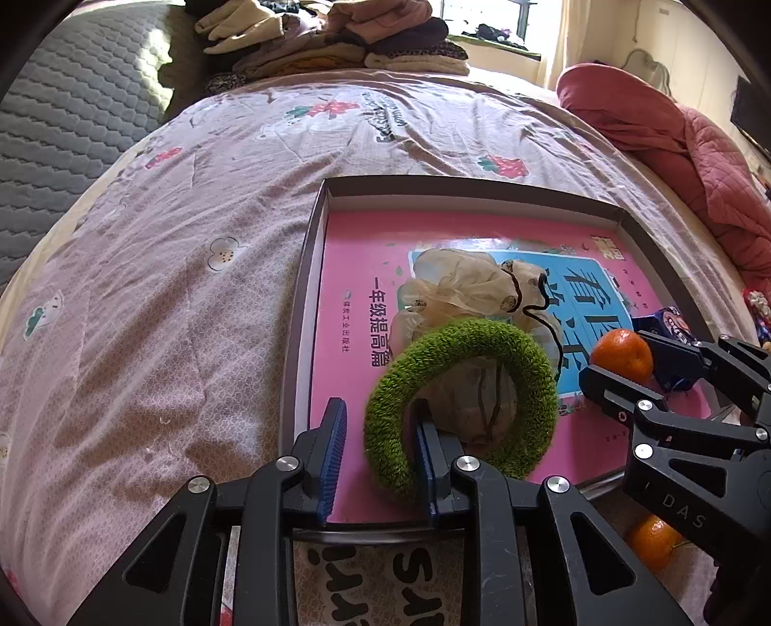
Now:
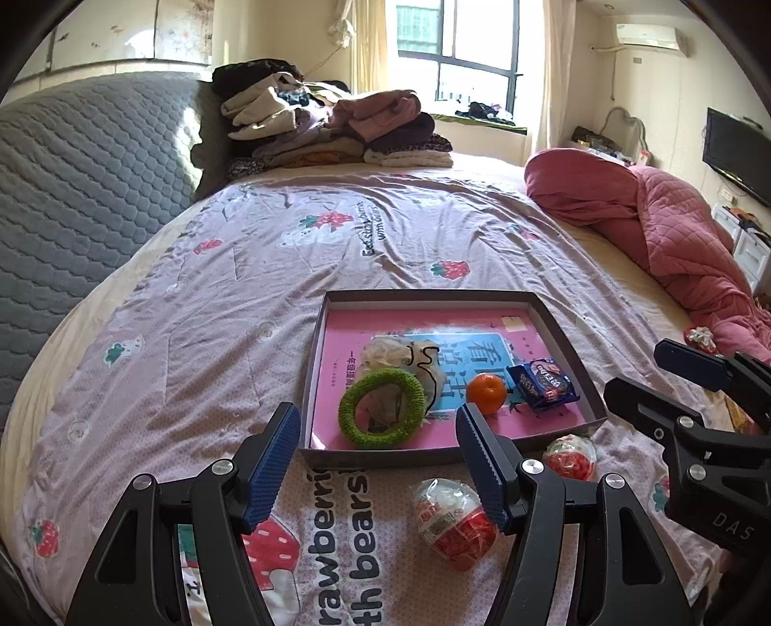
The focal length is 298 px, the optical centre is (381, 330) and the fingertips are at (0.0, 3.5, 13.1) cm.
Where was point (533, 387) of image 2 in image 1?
[676, 357]
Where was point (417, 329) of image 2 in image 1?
[483, 242]
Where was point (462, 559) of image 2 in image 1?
out of view
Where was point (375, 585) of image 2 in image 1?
out of view
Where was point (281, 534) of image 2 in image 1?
out of view
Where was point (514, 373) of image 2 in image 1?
[641, 329]
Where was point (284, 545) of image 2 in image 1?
out of view
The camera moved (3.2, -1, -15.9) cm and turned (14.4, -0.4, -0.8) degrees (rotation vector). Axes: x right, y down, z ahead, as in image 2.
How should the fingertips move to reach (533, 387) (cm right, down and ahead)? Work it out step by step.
Match in image 1: (676, 357)
Lens distortion: too large to triangulate
Depth by eye ≈ 27.0 cm
Right of the camera ≈ 15.5 cm
Down from the camera ≈ 5.8 cm
From the fingertips = (right, down, depth) − fingertips = (15.5, 5.8, 27.0) − (0.0, 3.5, 13.1) = (15.5, 2.3, 13.9) cm
Between the fingers? no
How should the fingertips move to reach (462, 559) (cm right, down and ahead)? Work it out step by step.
Match in image 1: out of view, so can't triangulate
Depth by eye ≈ 15.2 cm
Right of the camera ≈ 5.5 cm
Down from the camera ≈ 15.5 cm
From the fingertips = (right, down, depth) − fingertips = (5.5, 15.5, 15.2) − (0.0, 3.5, 13.1) = (5.5, 12.0, 2.1) cm
Between the fingers? no
